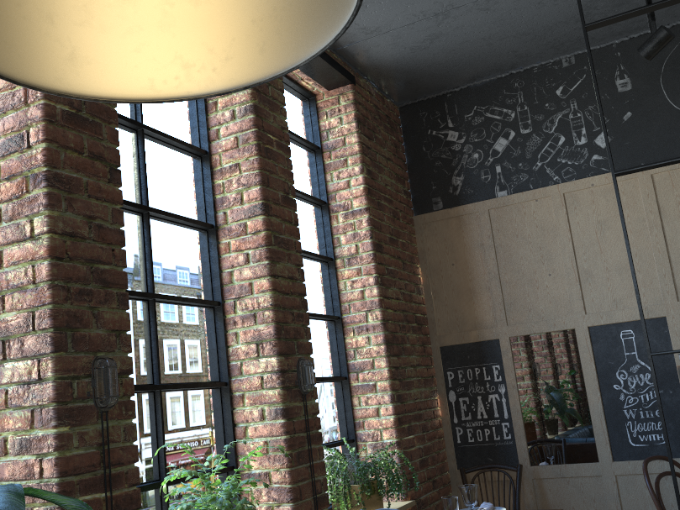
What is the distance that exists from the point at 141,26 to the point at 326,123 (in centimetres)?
336

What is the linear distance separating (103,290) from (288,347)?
1.11 metres

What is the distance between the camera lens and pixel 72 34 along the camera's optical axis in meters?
1.08

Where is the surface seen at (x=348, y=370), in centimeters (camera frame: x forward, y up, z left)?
(420, -65, -5)

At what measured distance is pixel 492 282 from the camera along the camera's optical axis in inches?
186

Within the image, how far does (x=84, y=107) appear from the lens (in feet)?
7.25

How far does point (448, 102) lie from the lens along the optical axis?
5023mm

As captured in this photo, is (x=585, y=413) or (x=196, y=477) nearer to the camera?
(x=196, y=477)

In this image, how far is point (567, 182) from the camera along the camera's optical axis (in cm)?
461

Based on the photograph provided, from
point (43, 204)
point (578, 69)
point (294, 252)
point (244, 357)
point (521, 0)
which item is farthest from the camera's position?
point (578, 69)

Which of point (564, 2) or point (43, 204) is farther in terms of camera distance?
point (564, 2)

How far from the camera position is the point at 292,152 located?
13.7 feet

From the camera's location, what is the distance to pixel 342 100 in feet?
14.5

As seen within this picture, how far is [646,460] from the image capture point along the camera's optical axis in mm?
3974

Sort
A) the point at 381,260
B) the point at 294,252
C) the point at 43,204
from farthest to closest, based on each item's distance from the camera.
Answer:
the point at 381,260
the point at 294,252
the point at 43,204

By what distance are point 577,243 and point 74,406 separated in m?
3.39

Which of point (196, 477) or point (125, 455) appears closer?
point (125, 455)

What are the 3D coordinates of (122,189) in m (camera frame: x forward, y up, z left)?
(2.75, 0.25, 0.82)

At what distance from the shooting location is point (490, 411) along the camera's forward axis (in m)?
4.63

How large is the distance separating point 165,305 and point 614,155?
2958 mm

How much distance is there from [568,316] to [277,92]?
2.26 m

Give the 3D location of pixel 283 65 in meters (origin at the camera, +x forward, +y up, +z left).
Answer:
(1.10, 0.28, 0.08)

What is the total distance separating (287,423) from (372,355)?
1238 millimetres
